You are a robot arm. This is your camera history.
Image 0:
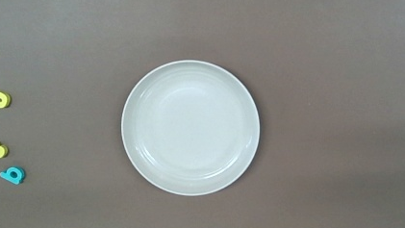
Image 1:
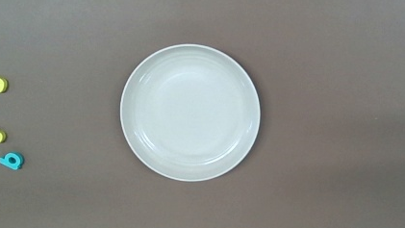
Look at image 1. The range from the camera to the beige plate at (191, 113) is five hundred fifty millimetres.
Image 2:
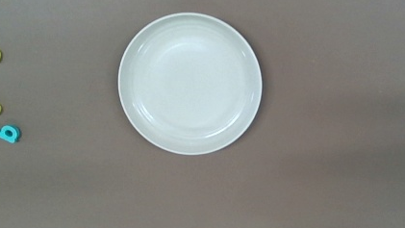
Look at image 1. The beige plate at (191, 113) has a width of two hundred two millimetres.
